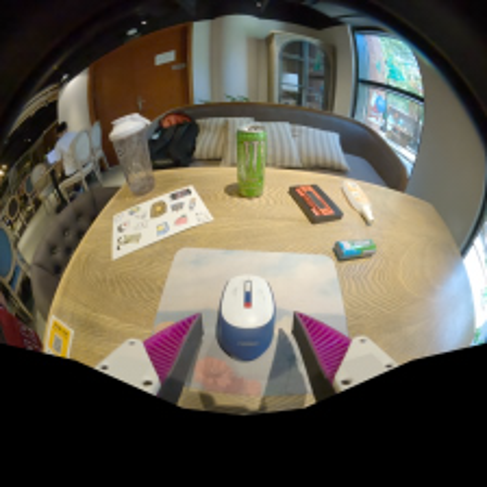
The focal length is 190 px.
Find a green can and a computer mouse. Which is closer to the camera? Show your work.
Green can: pixel (251, 140), depth ≈ 31.3 cm
Computer mouse: pixel (246, 307), depth ≈ 20.1 cm
Depths: 20.1 < 31.3
Answer: computer mouse
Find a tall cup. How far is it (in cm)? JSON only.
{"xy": [129, 138], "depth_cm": 31.5}
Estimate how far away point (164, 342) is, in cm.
10.2
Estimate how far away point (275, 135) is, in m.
1.05
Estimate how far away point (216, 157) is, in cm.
109.5
